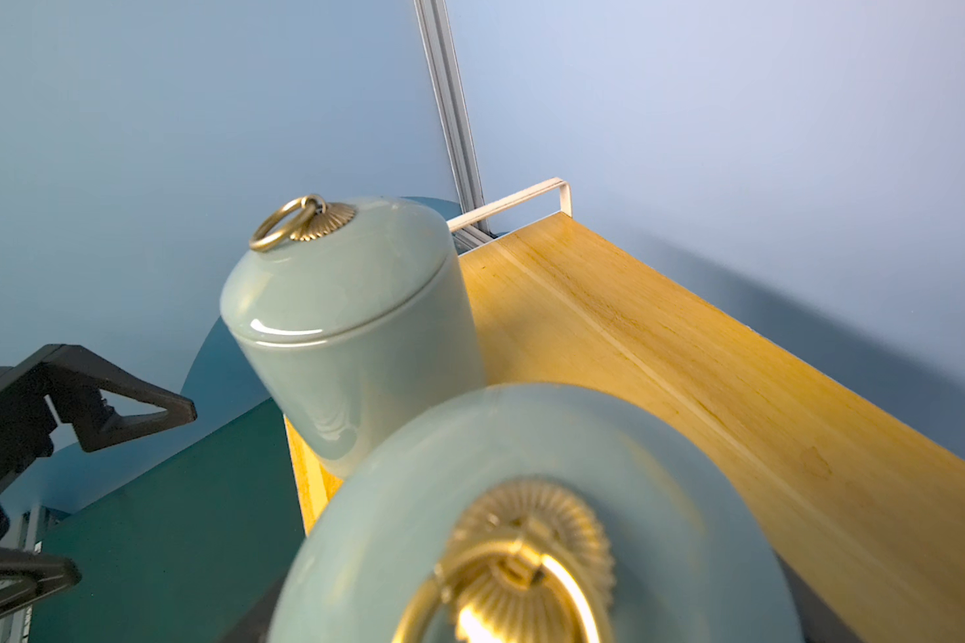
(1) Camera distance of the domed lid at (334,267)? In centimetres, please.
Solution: 13 cm
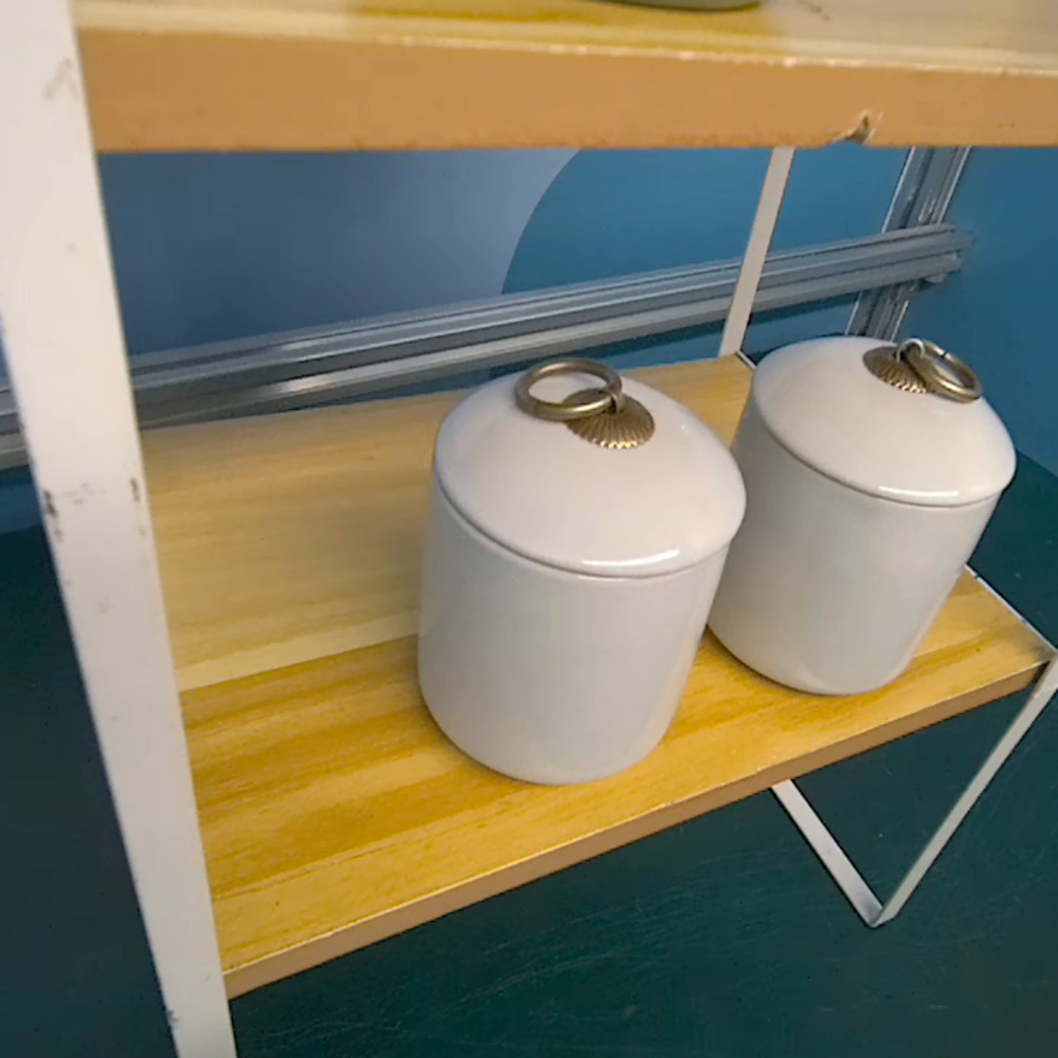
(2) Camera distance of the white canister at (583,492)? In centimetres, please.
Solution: 20 cm
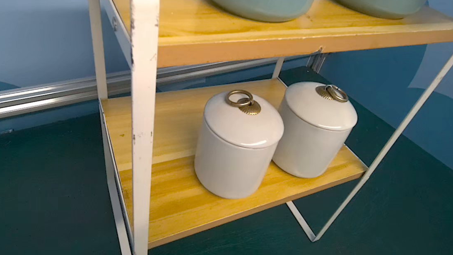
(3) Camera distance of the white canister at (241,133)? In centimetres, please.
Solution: 23 cm
